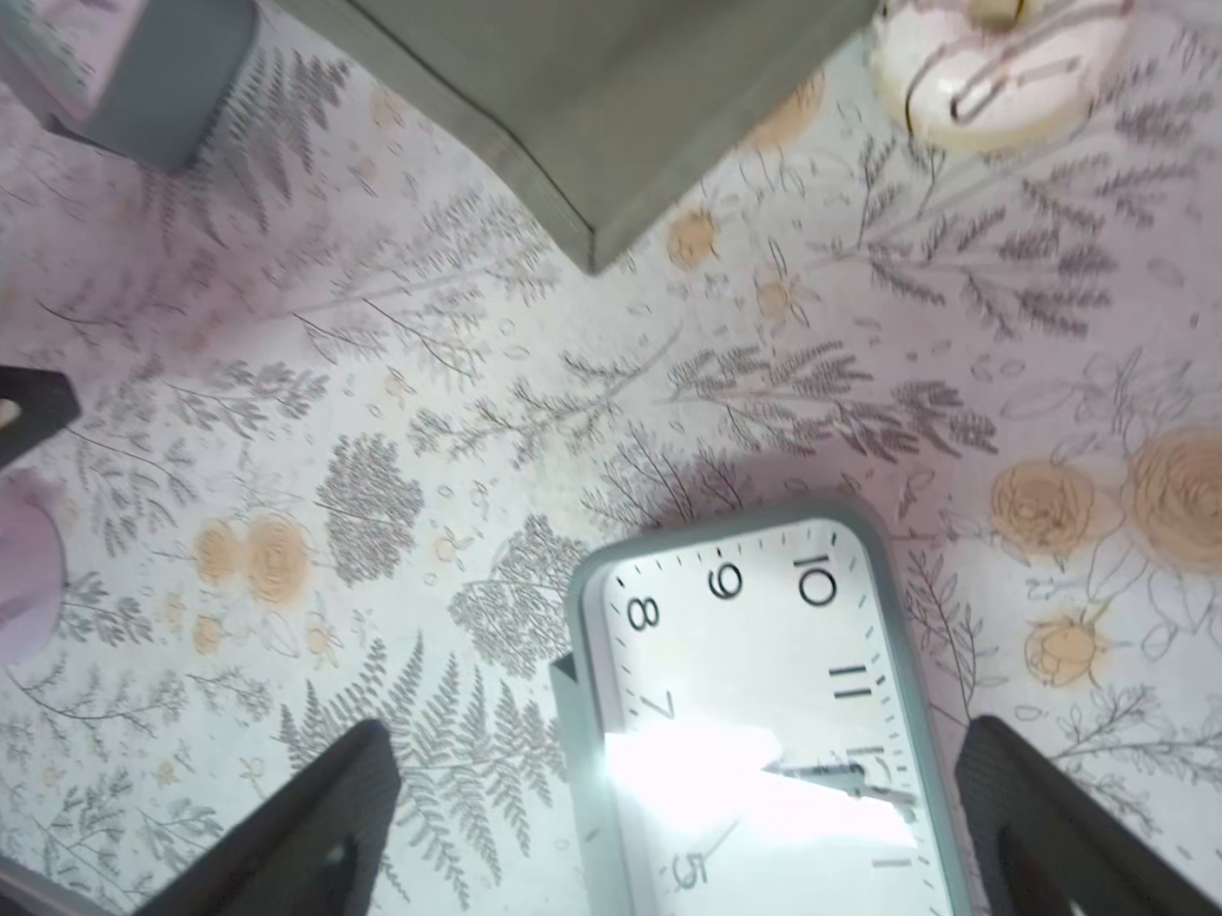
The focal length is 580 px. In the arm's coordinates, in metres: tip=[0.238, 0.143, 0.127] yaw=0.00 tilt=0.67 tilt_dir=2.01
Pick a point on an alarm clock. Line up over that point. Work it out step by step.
Alarm clock: pixel (756, 682)
Spot straight below the gripper: (770, 645)
Offset right in the picture ≈ -0.004 m
Offset up in the picture ≈ -0.010 m
Picture right, in the arm's axes = (cos(yaw), sin(yaw)) = (cos(0.00), sin(0.00)) = (1.000, 0.000)
Picture up, in the arm's axes = (-sin(yaw), cos(yaw)) = (0.000, 1.000)
Move = offset right × picture right + offset up × picture up = -0.004 × (1.000, 0.000) + (-0.010) × (0.000, 1.000) = (-0.004, -0.010) m
Target = tip + move = (0.238, 0.143) + (-0.004, -0.010) = (0.234, 0.133) m
Length of the move = √((-0.004)² + (-0.010)²) = 0.011 m
Lined up already (within 0.02 m)? 0.011 < 0.02, so yes
